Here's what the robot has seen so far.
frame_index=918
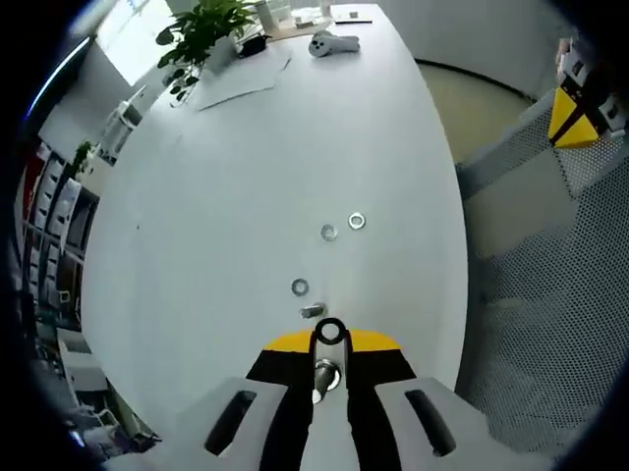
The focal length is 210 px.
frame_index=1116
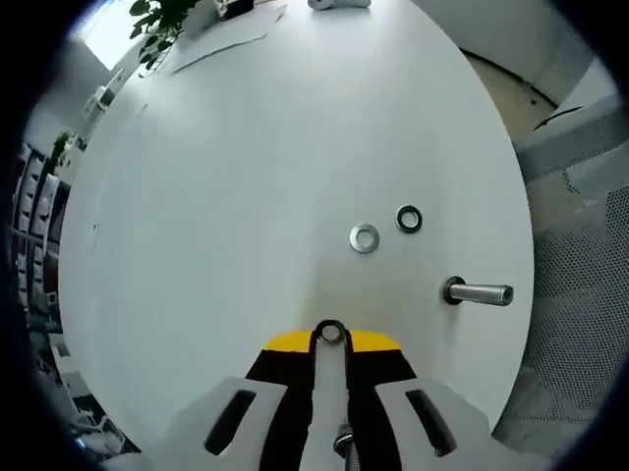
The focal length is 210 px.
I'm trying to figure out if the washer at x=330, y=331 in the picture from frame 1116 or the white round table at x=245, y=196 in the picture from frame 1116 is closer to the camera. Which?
the washer
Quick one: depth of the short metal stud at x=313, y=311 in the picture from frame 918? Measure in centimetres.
17.2 centimeters
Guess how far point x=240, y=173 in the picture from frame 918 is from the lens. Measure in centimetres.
29.0 centimeters
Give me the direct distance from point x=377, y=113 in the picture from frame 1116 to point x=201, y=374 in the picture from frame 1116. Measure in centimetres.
27.4 centimeters
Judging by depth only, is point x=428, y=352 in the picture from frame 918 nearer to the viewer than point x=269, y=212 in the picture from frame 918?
yep
